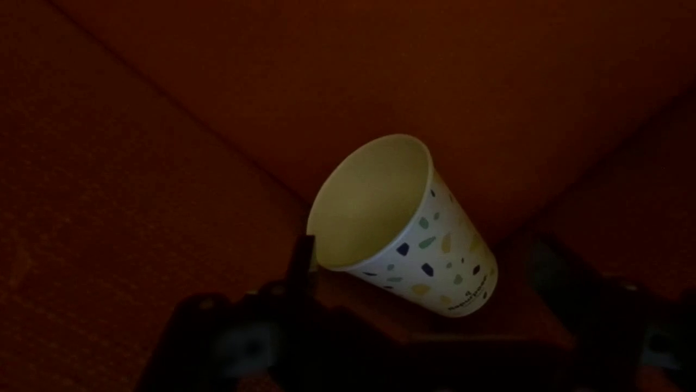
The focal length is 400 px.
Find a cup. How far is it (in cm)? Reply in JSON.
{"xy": [452, 251], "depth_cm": 22.4}
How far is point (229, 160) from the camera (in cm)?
24.1
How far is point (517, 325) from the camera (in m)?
0.28
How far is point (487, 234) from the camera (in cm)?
31.4
